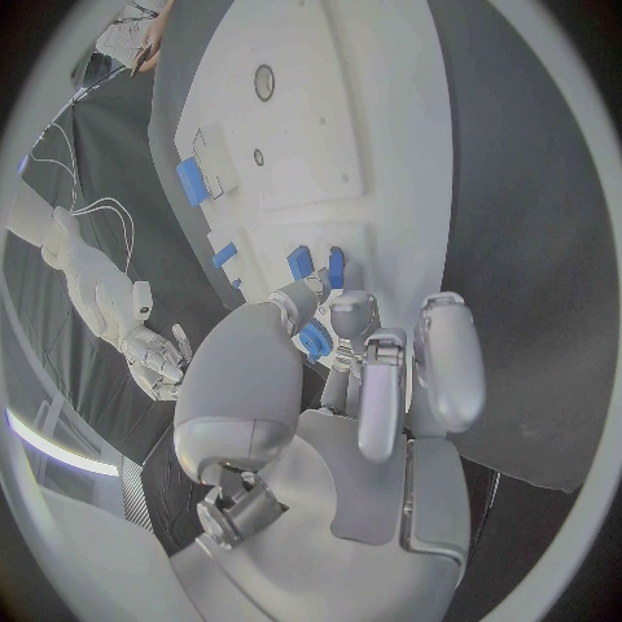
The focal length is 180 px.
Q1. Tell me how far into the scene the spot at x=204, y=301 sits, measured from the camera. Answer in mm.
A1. 1151

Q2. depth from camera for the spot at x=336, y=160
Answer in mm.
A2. 92

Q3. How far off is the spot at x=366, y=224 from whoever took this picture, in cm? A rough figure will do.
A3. 11

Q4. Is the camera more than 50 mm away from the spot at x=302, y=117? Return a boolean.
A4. true

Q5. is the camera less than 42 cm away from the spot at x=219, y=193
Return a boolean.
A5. true

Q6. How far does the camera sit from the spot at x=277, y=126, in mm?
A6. 99

